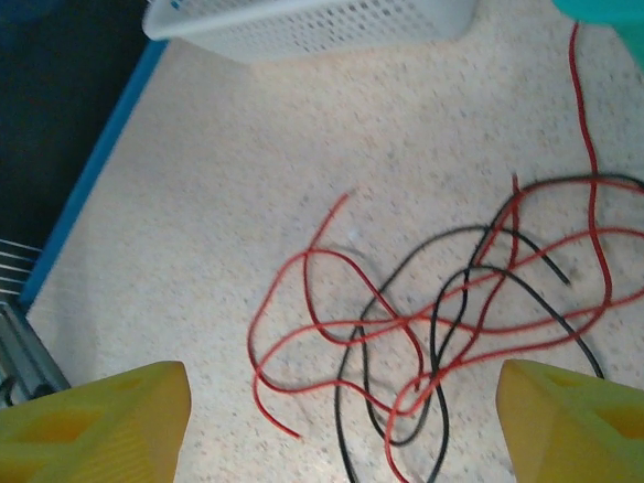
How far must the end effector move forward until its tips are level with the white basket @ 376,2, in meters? Roughly 0.266 meters.
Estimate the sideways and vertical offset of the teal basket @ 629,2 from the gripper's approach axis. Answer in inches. It's 4.6 inches to the right and 3.0 inches up.
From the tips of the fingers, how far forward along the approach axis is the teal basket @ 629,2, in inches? Estimated 5.0 inches.
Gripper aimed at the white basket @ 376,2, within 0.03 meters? no
